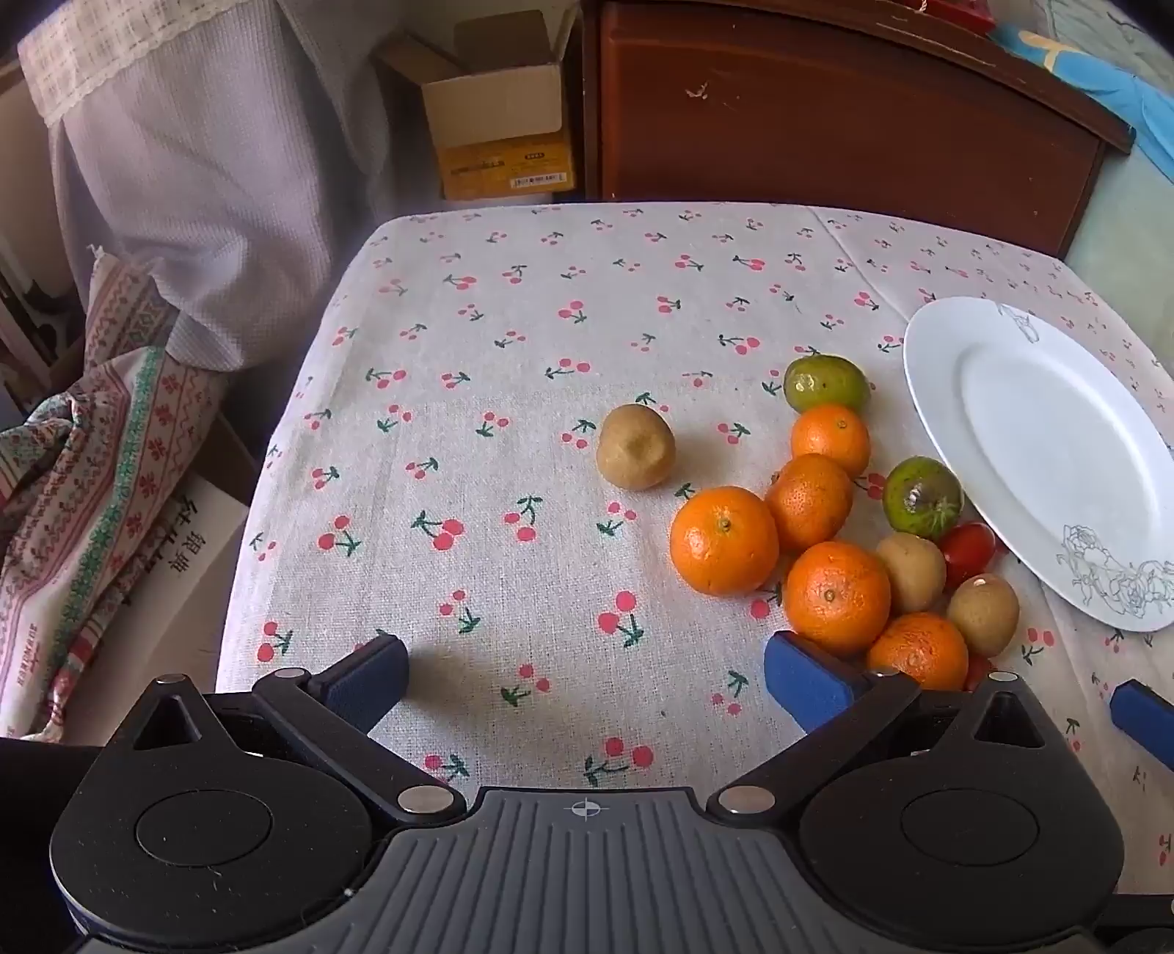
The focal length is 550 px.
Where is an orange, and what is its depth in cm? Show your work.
Location: (723, 538)
Edges: (669, 543), (777, 538)
Size in the image = √((777 − 669)² + (543 − 538)²) = 108 px
Real size ≈ 3.2 cm
Distance from the camera = focal length × real size ÷ size in the image = 550 × 3.2 ÷ 108 = 16.3 cm
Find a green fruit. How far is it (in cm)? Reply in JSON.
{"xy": [923, 494], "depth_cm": 15.5}
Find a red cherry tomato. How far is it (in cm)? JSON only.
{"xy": [968, 548], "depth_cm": 15.3}
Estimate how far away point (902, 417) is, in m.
0.205
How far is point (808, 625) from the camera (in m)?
0.142
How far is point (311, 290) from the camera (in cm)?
37.7
